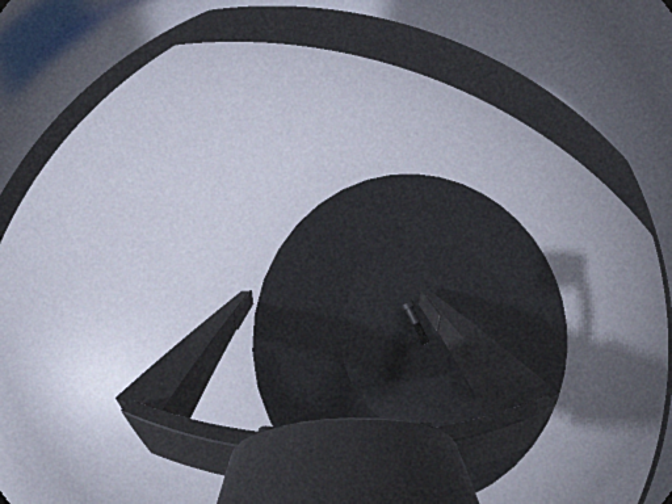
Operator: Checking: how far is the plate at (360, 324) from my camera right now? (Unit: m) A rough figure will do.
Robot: 0.16 m from the camera.
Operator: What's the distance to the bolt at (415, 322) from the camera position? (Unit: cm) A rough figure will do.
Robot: 15 cm, roughly.
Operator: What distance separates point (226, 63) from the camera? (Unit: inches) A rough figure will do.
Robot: It's about 12 in away.
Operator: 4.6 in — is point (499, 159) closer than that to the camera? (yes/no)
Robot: no
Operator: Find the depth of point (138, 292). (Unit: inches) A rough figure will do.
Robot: I'd say 6 in.
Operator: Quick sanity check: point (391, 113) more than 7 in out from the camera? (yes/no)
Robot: yes
